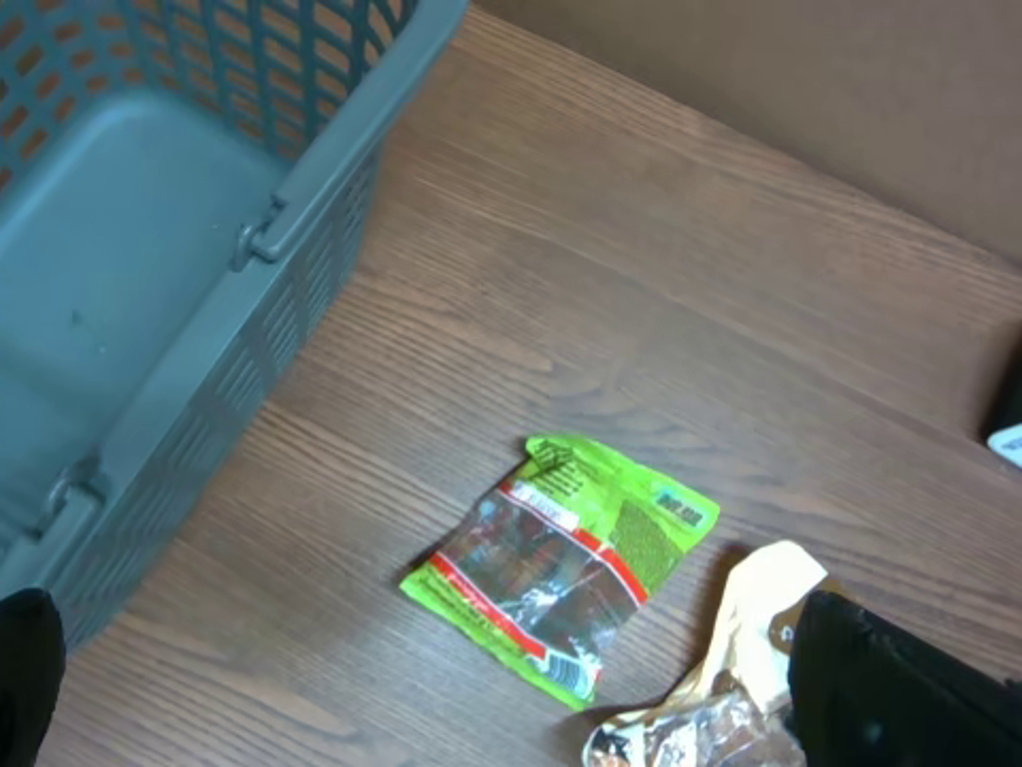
[request] Planning a pinch grasp on the packet at (571, 542): how wide is it?
1. 4.8 in
2. 8.4 in
3. 14.9 in
[reply] 1.
